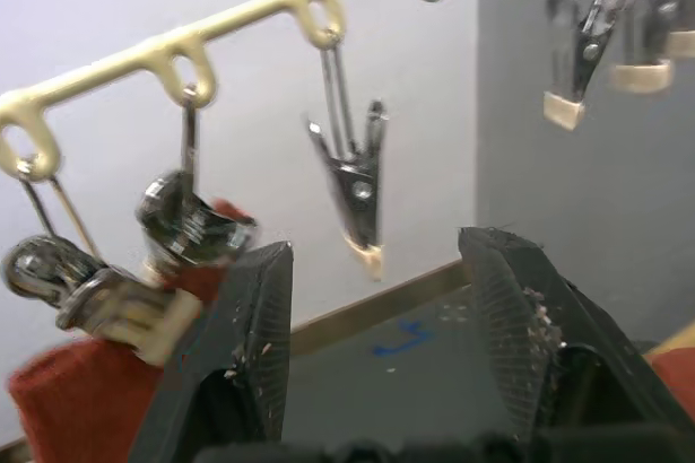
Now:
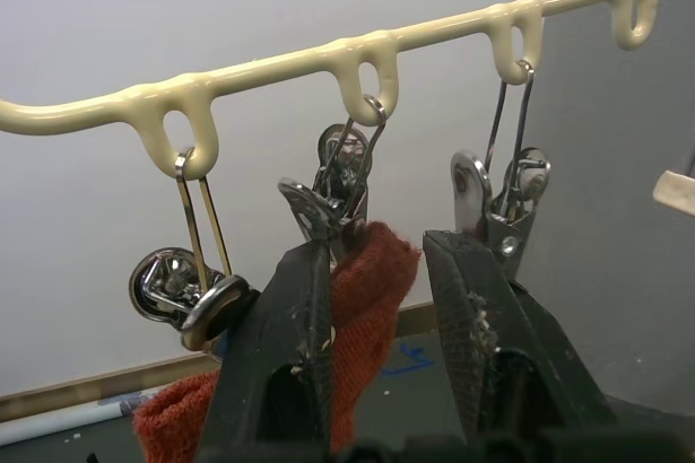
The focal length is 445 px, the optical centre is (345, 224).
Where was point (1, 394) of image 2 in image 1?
[19, 433]
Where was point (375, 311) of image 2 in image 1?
moved
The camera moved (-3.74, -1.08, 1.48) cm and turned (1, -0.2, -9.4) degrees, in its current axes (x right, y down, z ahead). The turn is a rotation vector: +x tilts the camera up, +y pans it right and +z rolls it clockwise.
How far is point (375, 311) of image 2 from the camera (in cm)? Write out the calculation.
In image 1: it moved, so can't triangulate
Estimated depth ≈ 10.5 cm
